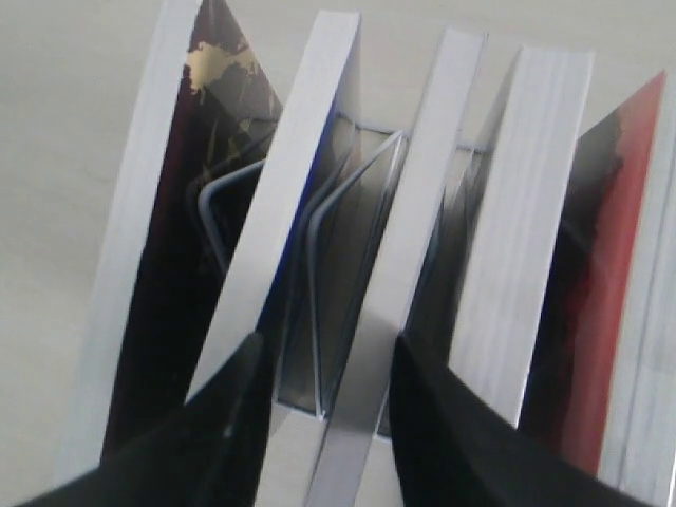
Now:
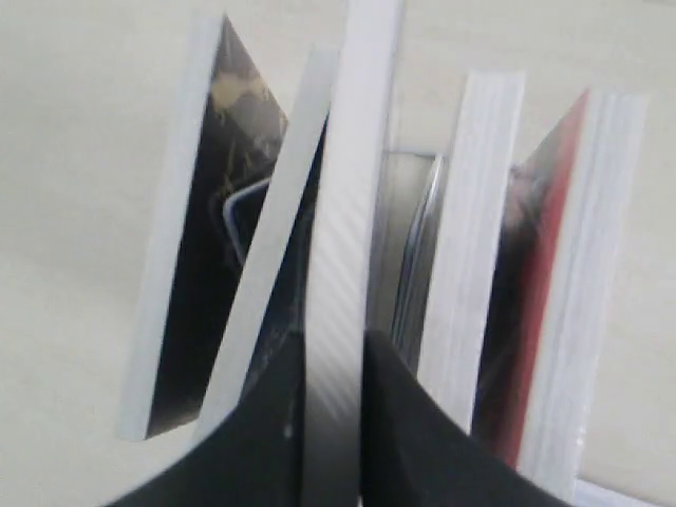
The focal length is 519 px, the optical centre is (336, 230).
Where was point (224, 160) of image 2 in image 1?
[204, 146]
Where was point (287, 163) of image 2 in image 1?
[284, 152]
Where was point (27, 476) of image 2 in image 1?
out of view
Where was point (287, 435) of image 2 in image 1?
on the gripper
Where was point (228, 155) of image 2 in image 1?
[209, 140]
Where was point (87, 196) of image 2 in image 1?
[52, 181]
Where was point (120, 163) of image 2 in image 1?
[89, 143]
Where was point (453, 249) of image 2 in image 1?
[500, 268]
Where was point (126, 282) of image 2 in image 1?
[97, 276]
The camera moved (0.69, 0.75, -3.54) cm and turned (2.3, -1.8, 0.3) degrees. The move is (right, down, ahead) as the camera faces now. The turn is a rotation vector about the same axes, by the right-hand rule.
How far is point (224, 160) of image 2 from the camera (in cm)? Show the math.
Same point in image 1: (204, 146)
Lens distortion: small
Corrected for the turn = (204, 146) rotated by (-2.3, 1.8, -0.3) degrees = (222, 168)
Shift in y = 168 - 160 = 8 px, too small to triangulate
Depth by eye ≈ 20.3 cm
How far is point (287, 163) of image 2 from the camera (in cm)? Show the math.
Same point in image 1: (284, 152)
Lens distortion: small
Corrected for the turn = (284, 152) rotated by (-2.3, 1.8, -0.3) degrees = (300, 174)
Shift in x = 300 - 287 = 13 px
Pixels from centre = 300 - 336 = -36 px
Depth = (focal length · move right - pixels from centre · move ahead) / shift = (519 · 0.69 - (-36) · (-3.54)) / 13 = (358.11 - 127.44) / 13 = 230.67 / 13 = 17.7 cm
